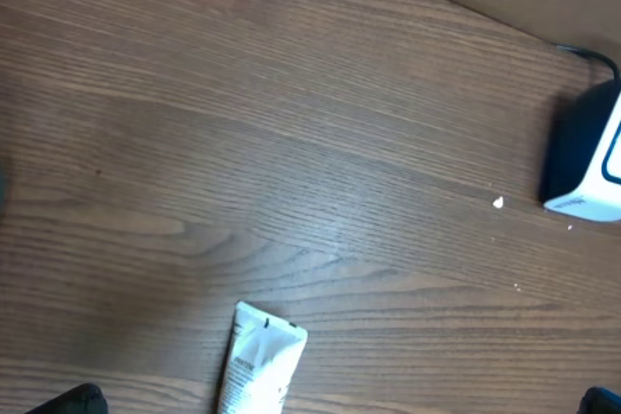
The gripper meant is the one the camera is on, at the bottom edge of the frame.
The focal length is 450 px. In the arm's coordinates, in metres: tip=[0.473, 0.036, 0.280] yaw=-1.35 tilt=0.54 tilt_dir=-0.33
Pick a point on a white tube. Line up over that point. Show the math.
White tube: pixel (268, 339)
Spot straight below the gripper: (229, 292)
Gap right in the picture ≈ 0.025 m
Gap up in the picture ≈ -0.031 m
Picture right, in the arm's axes = (cos(yaw), sin(yaw)) = (cos(-1.35), sin(-1.35)) = (0.219, -0.976)
Picture up, in the arm's axes = (-sin(yaw), cos(yaw)) = (0.976, 0.219)
Move = gap right · picture right + gap up · picture up = 0.025 · (0.219, -0.976) + (-0.031) · (0.976, 0.219) = (-0.025, -0.031) m
Target = tip + move = (0.473, 0.036) + (-0.025, -0.031) = (0.448, 0.005) m
Length of the move = √((-0.025)² + (-0.031)²) = 0.040 m
Lined up already (within 0.02 m)? 0.040 ≥ 0.02, so no
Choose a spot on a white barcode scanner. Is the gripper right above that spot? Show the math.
White barcode scanner: pixel (620, 137)
Spot straight below the gripper: (229, 292)
Gap right in the picture ≈ 0.318 m
Gap up in the picture ≈ 0.135 m
Picture right, in the arm's axes = (cos(yaw), sin(yaw)) = (cos(-1.35), sin(-1.35)) = (0.219, -0.976)
Picture up, in the arm's axes = (-sin(yaw), cos(yaw)) = (0.976, 0.219)
Move = gap right · picture right + gap up · picture up = 0.318 · (0.219, -0.976) + 0.135 · (0.976, 0.219) = (0.201, -0.281) m
Target = tip + move = (0.473, 0.036) + (0.201, -0.281) = (0.674, -0.245) m
Length of the move = √(0.201² + (-0.281)²) = 0.345 m
Lined up (within 0.02 m)? 0.345 ≥ 0.02, so no
